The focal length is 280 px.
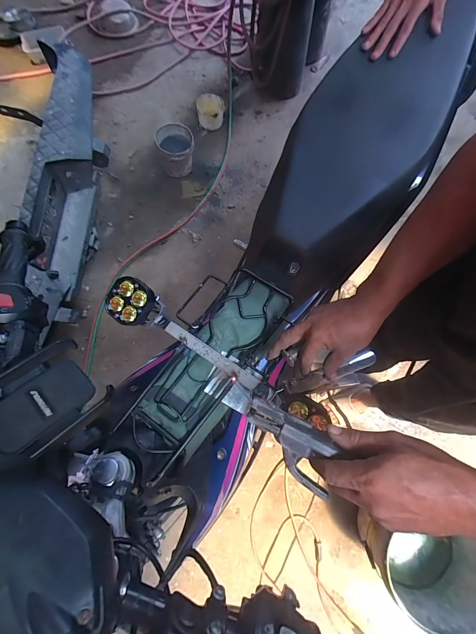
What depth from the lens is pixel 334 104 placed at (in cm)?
51.9

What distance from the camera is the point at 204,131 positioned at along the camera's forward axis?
1.660 meters

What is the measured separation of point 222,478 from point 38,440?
322 millimetres

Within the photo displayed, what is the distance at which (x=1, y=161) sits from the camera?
4.968 ft

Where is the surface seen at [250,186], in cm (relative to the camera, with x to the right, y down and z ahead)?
(7.2, -74.1, 156.4)

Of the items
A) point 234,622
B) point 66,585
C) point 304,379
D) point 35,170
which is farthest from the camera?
point 35,170

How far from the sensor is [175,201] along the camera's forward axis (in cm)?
154.7

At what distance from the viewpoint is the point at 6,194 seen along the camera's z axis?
1.438 m

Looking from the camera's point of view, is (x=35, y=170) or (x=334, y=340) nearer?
(x=334, y=340)

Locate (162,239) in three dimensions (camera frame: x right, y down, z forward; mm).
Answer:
(-405, -416, 1482)

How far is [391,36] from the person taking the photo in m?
0.521

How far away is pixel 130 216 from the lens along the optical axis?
59.56 inches

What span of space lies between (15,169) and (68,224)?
1.692 ft

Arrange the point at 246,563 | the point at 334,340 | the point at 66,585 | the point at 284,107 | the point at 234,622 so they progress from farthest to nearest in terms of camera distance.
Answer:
the point at 284,107 → the point at 246,563 → the point at 334,340 → the point at 234,622 → the point at 66,585

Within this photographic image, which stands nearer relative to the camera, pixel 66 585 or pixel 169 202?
pixel 66 585

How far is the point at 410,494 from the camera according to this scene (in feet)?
0.788

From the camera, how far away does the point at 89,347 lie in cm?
131.6

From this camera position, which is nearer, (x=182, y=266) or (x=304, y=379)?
(x=304, y=379)

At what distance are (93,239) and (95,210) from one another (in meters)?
0.156

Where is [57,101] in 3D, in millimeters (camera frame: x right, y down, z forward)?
(-803, -961, 1233)

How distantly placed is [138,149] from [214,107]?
0.500 metres

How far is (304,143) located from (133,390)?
572 millimetres

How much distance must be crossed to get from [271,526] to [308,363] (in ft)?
3.310
